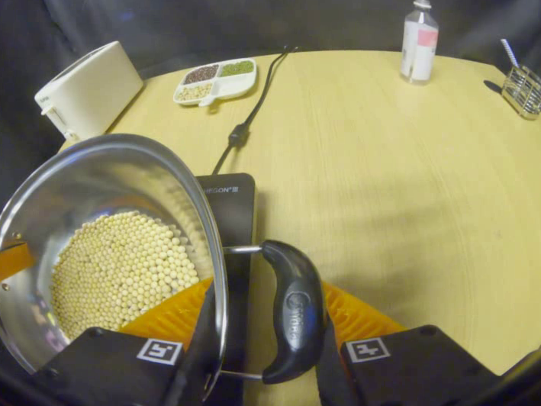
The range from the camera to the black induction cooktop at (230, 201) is 207 mm.
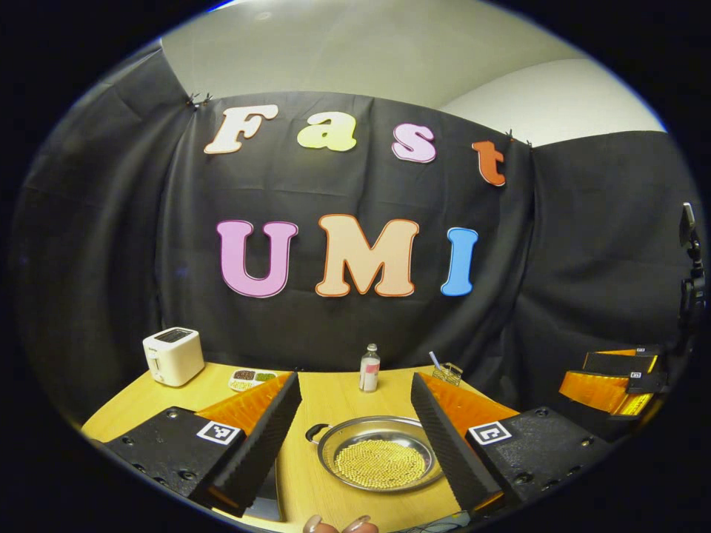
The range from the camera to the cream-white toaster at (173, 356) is 488 mm.
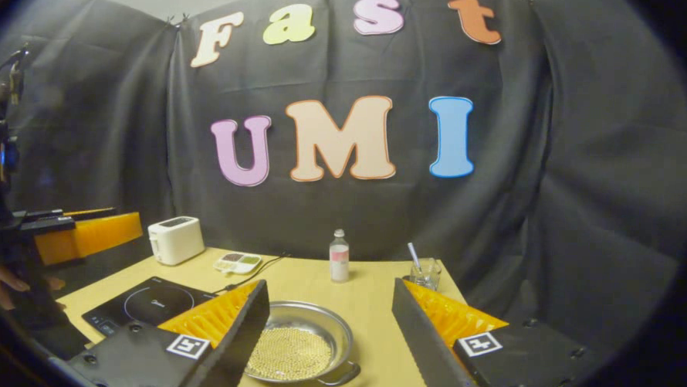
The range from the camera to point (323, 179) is 876 mm.
